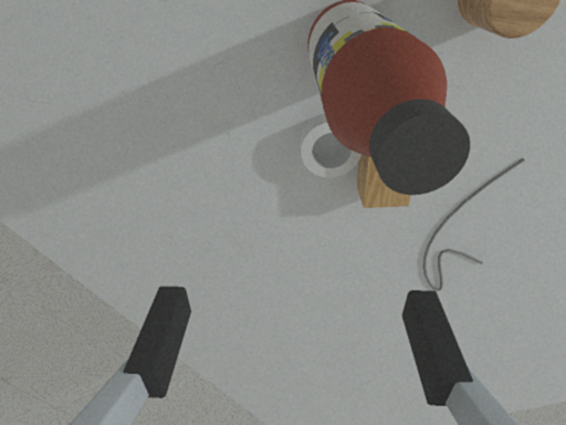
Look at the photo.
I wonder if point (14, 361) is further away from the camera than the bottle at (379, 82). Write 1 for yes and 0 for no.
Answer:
1
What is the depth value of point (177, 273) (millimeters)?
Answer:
Approximately 396 mm.
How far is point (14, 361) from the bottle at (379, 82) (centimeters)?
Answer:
Around 244.6 cm, point to point.
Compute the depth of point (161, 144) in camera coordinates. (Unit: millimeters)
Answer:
Approximately 301 mm.
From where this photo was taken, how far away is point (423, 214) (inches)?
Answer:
The camera is 13.7 in from point (423, 214).
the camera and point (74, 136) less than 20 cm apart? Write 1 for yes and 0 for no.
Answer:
0
